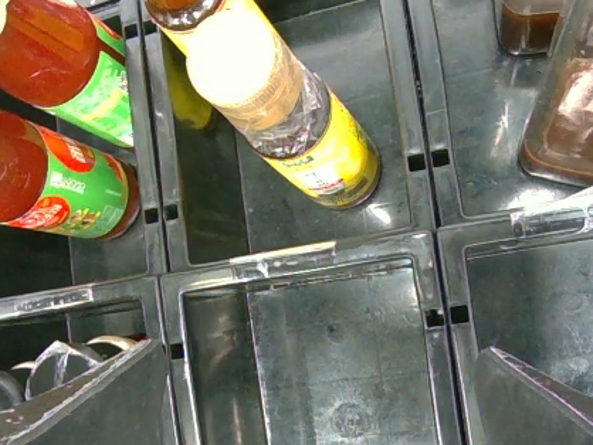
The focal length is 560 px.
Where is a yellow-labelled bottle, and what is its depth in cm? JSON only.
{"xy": [291, 118], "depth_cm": 18.8}
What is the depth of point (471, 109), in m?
0.297
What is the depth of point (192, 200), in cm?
26.1
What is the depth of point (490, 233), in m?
0.211
